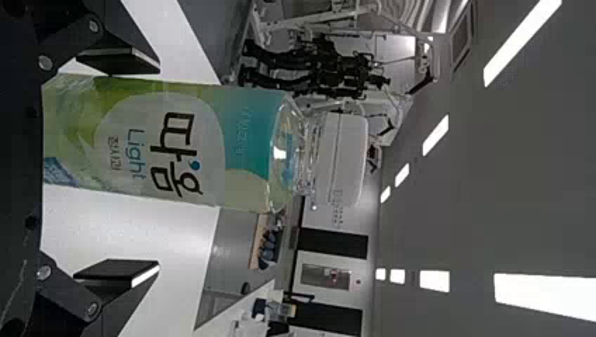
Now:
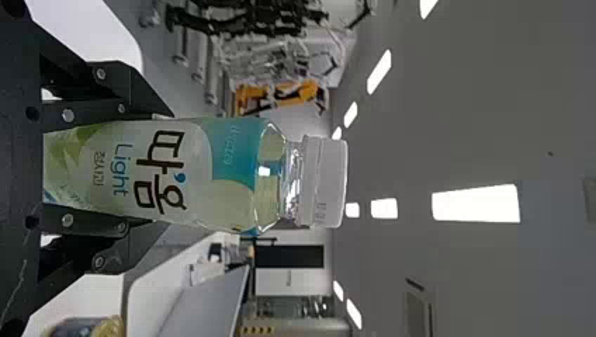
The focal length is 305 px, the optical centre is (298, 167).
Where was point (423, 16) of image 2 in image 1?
[486, 83]
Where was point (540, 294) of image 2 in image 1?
out of view
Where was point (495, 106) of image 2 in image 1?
[572, 183]
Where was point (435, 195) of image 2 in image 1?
[497, 276]
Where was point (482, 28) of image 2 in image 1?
[555, 101]
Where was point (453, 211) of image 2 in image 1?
[520, 296]
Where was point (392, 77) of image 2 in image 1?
[448, 141]
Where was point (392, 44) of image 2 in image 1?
[451, 109]
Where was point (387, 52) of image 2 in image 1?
[445, 117]
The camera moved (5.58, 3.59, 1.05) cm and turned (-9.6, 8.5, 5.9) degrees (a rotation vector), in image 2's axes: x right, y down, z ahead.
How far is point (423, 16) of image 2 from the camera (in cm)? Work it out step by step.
Same point in image 1: (486, 83)
Lens distortion: small
With the camera's turn undone = (486, 83) rotated by (9.6, -8.5, -5.9) degrees = (426, 17)
Disparity in x = 426 - 423 = 3 px, too small to triangulate
Depth ≈ 398.3 cm
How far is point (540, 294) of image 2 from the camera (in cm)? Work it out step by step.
Same point in image 1: out of view, so can't triangulate
Depth ≈ 202.0 cm
